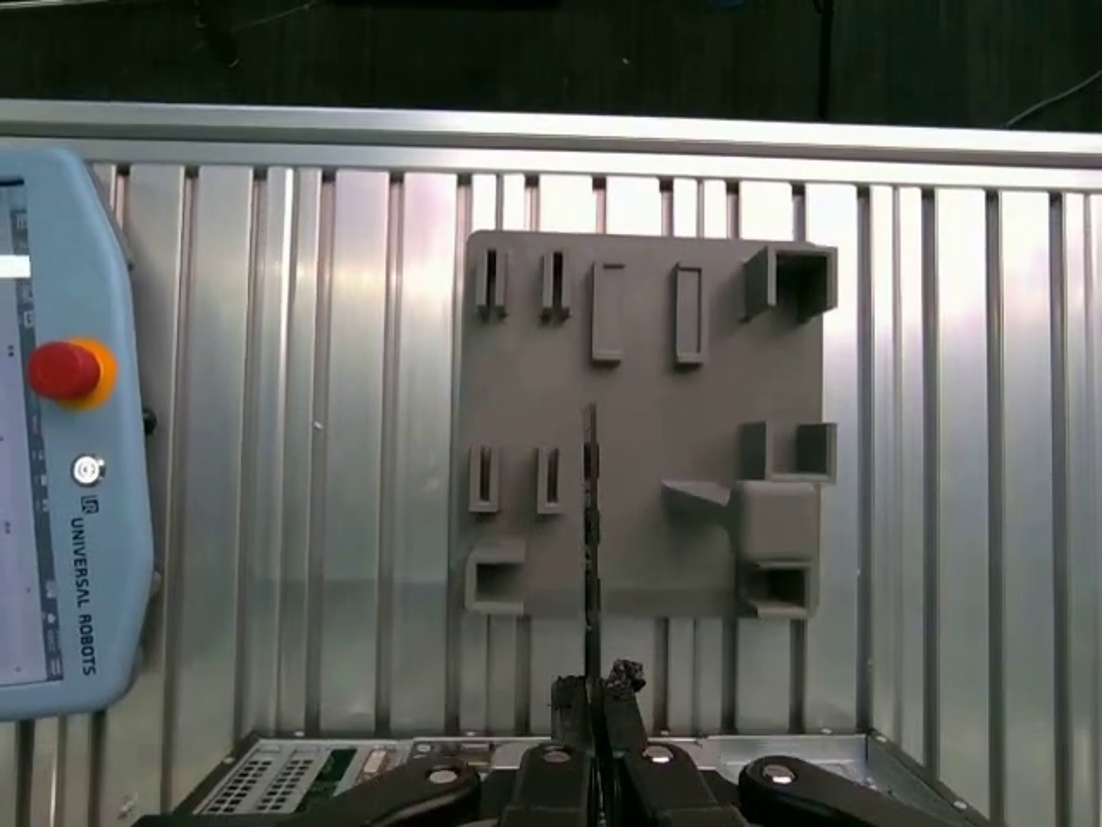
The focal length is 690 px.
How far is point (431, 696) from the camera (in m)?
0.385
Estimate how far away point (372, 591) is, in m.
0.386
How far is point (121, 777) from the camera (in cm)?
37.6
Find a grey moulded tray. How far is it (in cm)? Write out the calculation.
Pixel: (691, 336)
Edge pixels: (643, 614), (647, 238)
Apparent span = √((647 − 643)² + (614 − 238)²) = 376 px
Actual span ≈ 21.4 cm
Depth = focal length × actual span ÷ apparent span = 690 × 21.4 ÷ 376 = 39.3 cm
